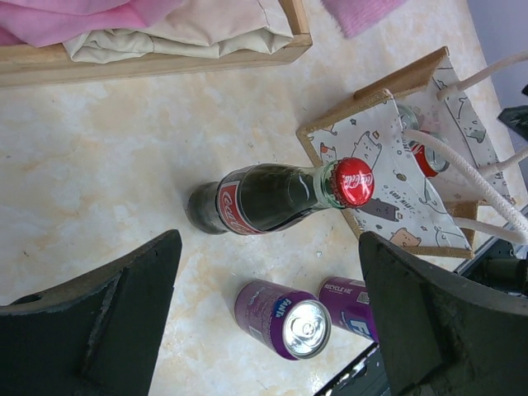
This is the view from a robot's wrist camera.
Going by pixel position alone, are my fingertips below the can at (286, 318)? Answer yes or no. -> no
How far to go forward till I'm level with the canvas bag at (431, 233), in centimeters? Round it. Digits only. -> 14
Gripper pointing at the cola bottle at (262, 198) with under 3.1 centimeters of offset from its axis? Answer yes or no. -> no
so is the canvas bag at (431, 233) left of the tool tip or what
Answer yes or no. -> no
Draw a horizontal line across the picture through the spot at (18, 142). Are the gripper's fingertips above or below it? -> below
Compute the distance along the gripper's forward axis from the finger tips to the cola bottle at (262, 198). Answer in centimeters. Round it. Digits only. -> 6
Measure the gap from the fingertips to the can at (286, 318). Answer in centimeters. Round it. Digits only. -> 17
